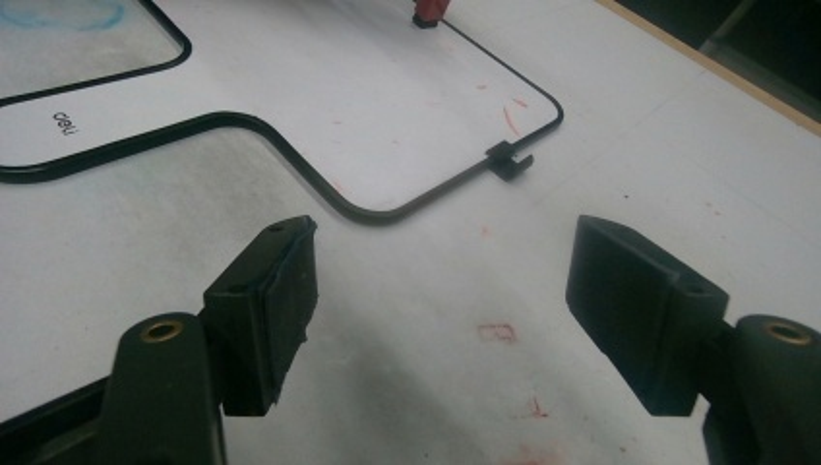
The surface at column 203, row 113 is 0.0 cm above the table.
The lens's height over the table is 12.8 cm.
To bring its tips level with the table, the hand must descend 4.0 cm.
